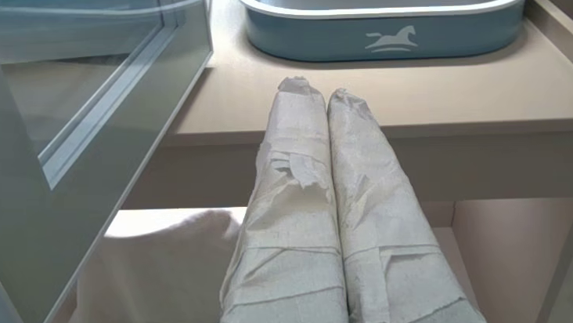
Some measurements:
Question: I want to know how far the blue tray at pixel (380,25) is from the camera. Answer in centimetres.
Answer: roughly 54.6 cm

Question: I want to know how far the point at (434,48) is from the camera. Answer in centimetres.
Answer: roughly 56.0 cm

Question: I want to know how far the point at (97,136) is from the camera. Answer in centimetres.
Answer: roughly 34.2 cm

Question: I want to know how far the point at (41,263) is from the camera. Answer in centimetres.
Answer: roughly 27.8 cm

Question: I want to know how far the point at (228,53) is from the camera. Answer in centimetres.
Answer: roughly 60.2 cm

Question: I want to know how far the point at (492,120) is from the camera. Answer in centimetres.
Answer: roughly 47.0 cm

